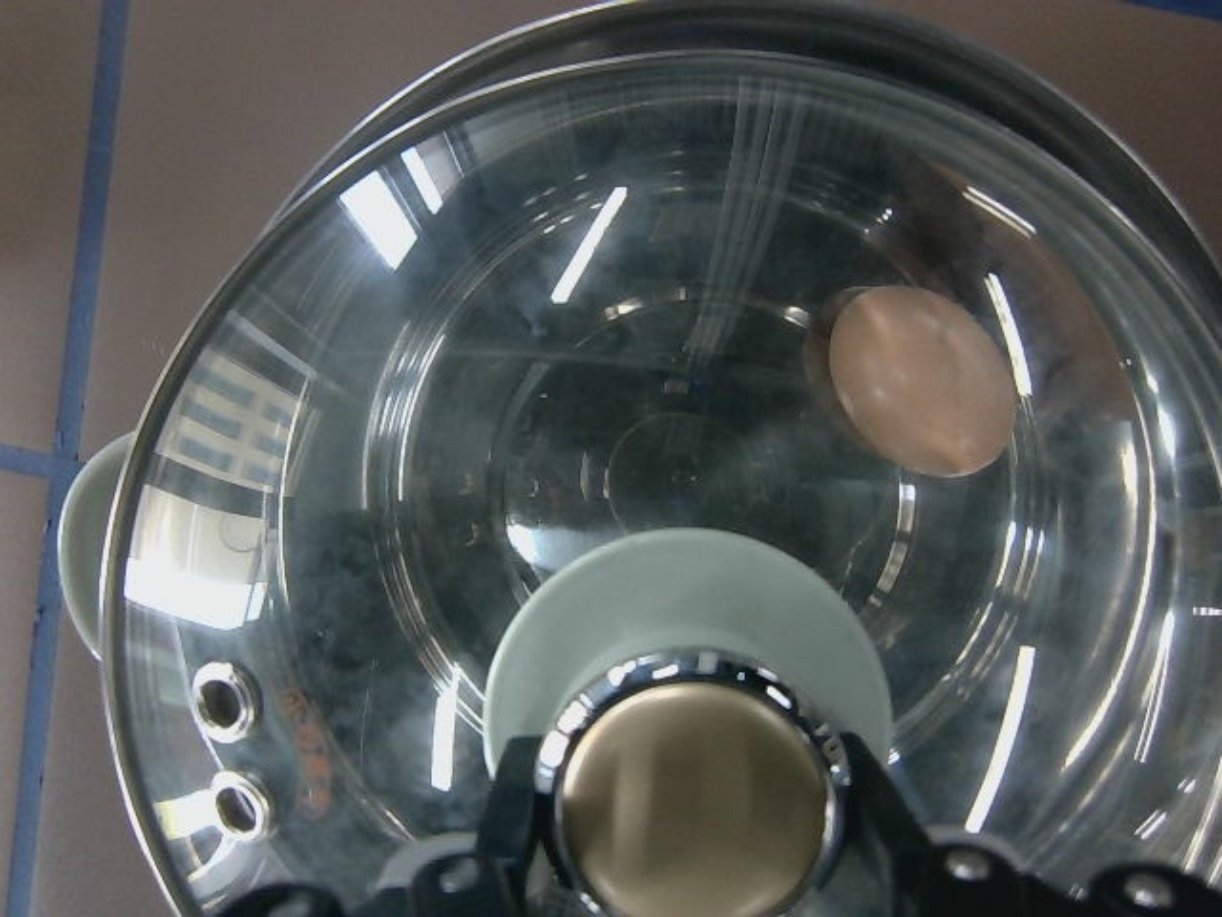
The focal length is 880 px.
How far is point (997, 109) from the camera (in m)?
0.176
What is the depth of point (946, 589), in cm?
25.7
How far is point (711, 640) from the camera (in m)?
0.153
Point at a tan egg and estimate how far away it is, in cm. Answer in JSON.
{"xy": [923, 383], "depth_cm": 23.1}
